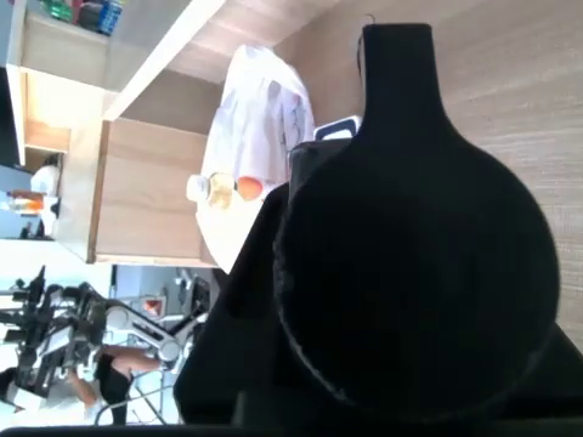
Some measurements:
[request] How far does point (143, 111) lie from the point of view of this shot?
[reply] About 972 millimeters.
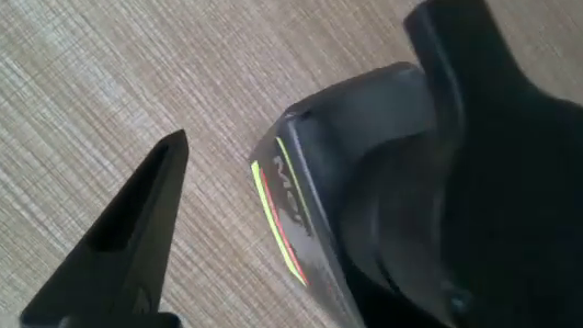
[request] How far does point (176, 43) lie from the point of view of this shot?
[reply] About 169 millimeters.
